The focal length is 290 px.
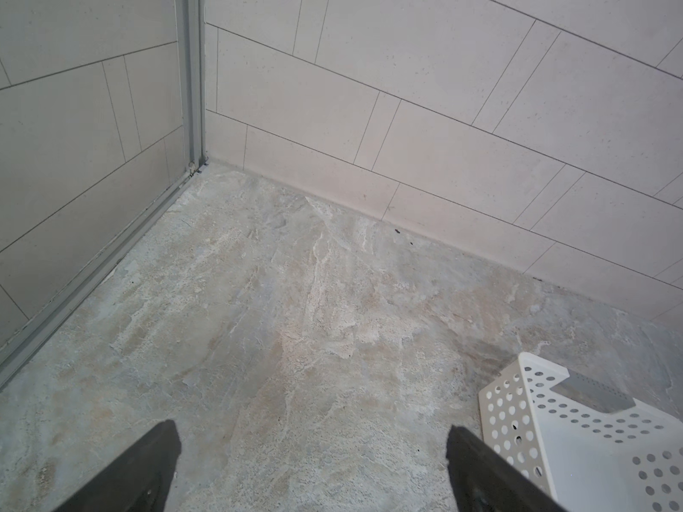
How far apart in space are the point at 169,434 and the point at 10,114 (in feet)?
1.039

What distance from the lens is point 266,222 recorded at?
1.477 feet

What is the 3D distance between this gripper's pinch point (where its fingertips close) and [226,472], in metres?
0.208

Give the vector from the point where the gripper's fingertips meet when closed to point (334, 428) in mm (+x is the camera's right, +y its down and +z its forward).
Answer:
(0, 111, 194)

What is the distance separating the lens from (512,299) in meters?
0.518

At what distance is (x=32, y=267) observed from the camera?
0.900 ft

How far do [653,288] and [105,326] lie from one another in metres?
0.917

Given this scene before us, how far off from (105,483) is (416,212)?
22.35 inches

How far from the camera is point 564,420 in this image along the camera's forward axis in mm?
375

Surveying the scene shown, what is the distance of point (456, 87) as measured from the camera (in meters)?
0.456

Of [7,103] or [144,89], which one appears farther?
[144,89]

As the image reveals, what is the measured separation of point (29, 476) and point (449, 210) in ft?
2.047

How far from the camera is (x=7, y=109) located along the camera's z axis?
0.220 meters

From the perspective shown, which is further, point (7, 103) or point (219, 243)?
point (219, 243)

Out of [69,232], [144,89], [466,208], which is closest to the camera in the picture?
[69,232]

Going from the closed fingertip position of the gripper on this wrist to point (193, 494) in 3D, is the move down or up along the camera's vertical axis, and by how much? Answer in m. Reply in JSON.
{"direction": "down", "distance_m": 0.129}

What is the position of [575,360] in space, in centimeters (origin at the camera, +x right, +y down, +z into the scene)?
(35.5, 15.1, 46.9)

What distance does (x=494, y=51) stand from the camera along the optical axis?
1.385ft

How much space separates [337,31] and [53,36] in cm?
33.0

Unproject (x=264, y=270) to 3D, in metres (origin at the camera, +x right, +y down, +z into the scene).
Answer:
(-0.108, 0.019, 0.386)

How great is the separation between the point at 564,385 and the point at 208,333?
1.335ft

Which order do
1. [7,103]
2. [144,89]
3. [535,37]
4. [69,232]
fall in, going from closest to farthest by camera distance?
[7,103] → [69,232] → [144,89] → [535,37]

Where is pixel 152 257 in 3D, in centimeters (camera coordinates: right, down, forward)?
(-24.1, 0.2, 34.4)

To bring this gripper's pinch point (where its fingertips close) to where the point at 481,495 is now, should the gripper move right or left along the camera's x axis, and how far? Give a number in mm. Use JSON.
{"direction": "right", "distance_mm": 43}

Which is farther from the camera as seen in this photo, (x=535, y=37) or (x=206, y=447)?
(x=535, y=37)

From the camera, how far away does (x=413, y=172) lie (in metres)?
0.533

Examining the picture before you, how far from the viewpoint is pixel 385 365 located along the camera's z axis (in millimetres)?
352
